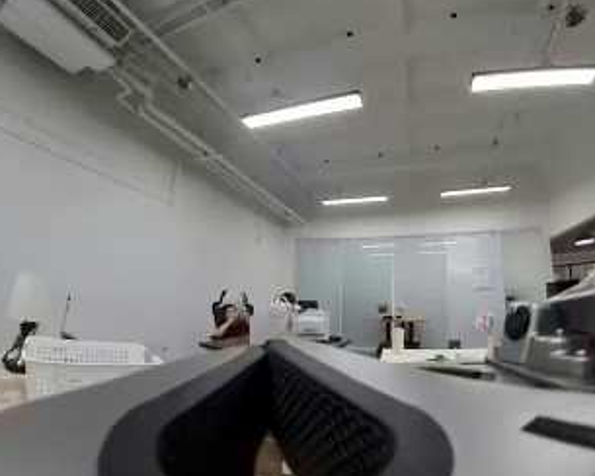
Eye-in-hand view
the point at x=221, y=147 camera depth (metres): 3.4
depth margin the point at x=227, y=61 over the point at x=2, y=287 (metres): 1.0
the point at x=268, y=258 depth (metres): 5.4
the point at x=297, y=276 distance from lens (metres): 5.5
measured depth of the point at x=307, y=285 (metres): 5.4
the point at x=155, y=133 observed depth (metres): 2.7
